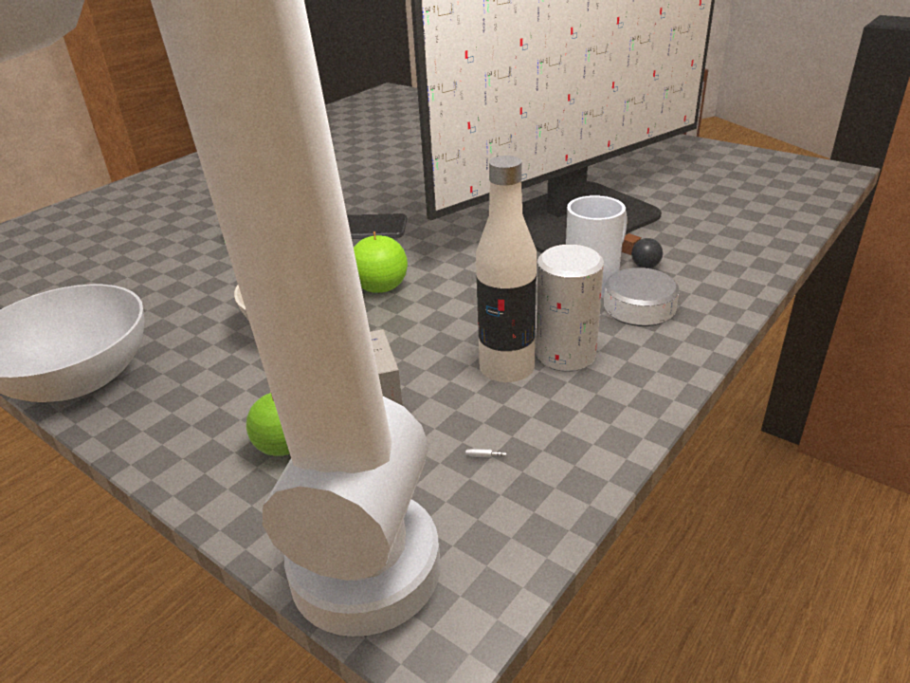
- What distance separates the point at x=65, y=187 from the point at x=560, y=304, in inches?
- Approx. 110.8 in
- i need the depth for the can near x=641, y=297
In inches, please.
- Approx. 32.5 in
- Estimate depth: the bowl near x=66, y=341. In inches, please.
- Approx. 33.3 in
